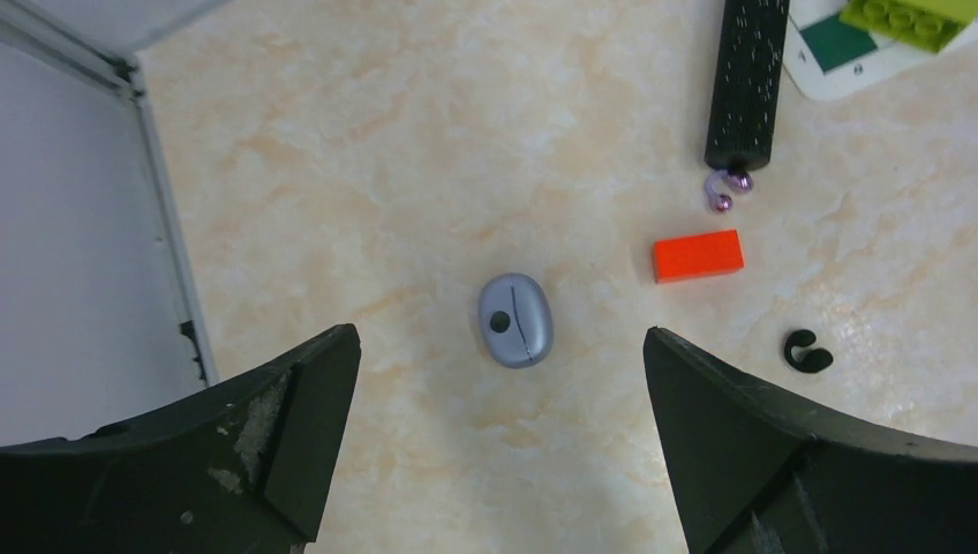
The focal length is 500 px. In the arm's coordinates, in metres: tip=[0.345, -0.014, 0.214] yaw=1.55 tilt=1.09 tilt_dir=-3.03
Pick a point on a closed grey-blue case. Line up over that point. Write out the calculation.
Closed grey-blue case: at (514, 320)
Going straight down, the gripper lands at: (566, 364)
Gap right in the picture: about -0.030 m
Gap up in the picture: about 0.027 m
Picture right, in the arm's axes = (cos(yaw), sin(yaw)) = (cos(1.55), sin(1.55)) = (0.021, 1.000)
Picture up, in the arm's axes = (-sin(yaw), cos(yaw)) = (-1.000, 0.021)
Move = gap right * picture right + gap up * picture up = -0.030 * (0.021, 1.000) + 0.027 * (-1.000, 0.021) = (-0.028, -0.029) m
Goal = tip + move = (0.345, -0.014) + (-0.028, -0.029) = (0.317, -0.043) m
Distance to move = sqrt((-0.028)^2 + (-0.029)^2) = 0.040 m
Lined up already (within 0.02 m)? 0.040 >= 0.02, so no
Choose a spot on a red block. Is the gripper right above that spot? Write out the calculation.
Red block: at (697, 254)
Going straight down, the gripper lands at: (566, 364)
Gap right in the picture: about 0.085 m
Gap up in the picture: about 0.066 m
Picture right, in the arm's axes = (cos(yaw), sin(yaw)) = (cos(1.55), sin(1.55)) = (0.021, 1.000)
Picture up, in the arm's axes = (-sin(yaw), cos(yaw)) = (-1.000, 0.021)
Move = gap right * picture right + gap up * picture up = 0.085 * (0.021, 1.000) + 0.066 * (-1.000, 0.021) = (-0.064, 0.086) m
Goal = tip + move = (0.345, -0.014) + (-0.064, 0.086) = (0.281, 0.072) m
Distance to move = sqrt((-0.064)^2 + 0.086^2) = 0.107 m
Lined up (within 0.02 m)? 0.107 >= 0.02, so no
